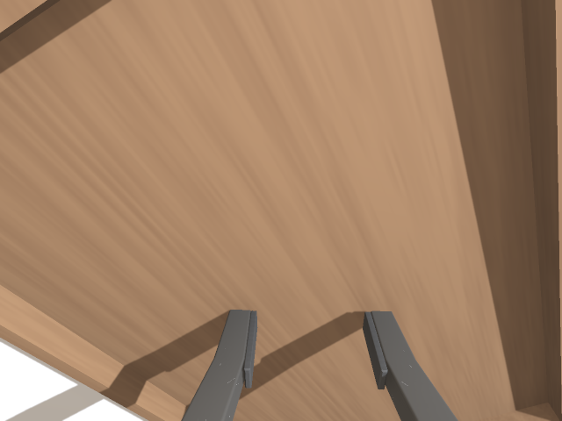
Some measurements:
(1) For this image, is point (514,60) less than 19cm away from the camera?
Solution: yes
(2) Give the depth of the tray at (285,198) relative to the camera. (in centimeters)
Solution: ~11cm
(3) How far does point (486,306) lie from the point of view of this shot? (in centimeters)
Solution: ~15cm
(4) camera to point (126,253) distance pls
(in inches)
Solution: ~5in
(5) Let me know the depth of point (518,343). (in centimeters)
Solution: ~17cm
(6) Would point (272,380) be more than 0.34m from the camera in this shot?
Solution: no
